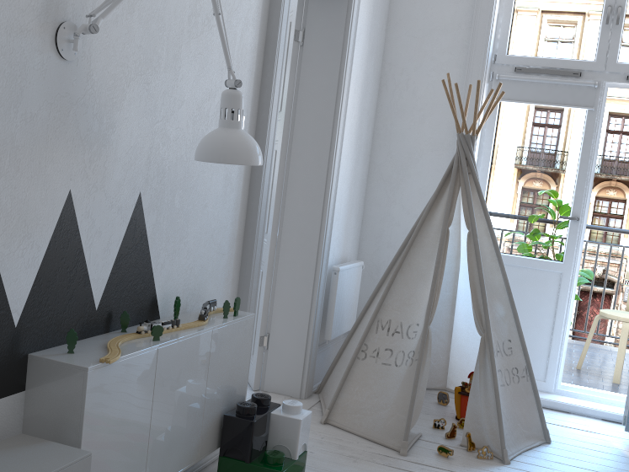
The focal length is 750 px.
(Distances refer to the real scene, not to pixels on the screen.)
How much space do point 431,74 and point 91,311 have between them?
285 cm

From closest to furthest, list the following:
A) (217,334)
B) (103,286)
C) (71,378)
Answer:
(71,378) → (103,286) → (217,334)

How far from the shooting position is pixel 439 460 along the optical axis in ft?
10.4

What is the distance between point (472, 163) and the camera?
362 cm

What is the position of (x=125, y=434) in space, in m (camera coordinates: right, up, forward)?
(-0.51, -0.53, 2.01)

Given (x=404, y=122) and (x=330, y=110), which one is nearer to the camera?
(x=330, y=110)

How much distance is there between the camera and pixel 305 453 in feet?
8.84

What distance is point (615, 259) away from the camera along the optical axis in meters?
24.8

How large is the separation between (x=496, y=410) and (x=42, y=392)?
6.95 ft

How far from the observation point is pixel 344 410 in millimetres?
3490

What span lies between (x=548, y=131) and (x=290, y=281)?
1.75 metres

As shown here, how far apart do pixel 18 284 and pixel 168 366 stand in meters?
0.54

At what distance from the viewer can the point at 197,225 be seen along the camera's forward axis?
2600mm

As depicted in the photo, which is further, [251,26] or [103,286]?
[251,26]

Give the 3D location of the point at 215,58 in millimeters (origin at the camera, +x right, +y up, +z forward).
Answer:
(-332, 599, 2560)

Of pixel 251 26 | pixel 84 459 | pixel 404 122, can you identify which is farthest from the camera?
pixel 404 122

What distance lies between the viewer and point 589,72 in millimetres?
4179

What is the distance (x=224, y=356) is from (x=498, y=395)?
1398 millimetres

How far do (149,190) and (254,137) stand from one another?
2.43 feet

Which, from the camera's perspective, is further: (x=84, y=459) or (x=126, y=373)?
(x=126, y=373)

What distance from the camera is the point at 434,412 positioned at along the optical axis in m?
3.86

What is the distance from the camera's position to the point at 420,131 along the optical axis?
4.39 m

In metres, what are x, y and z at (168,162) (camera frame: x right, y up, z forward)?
(-0.46, 0.23, 2.37)
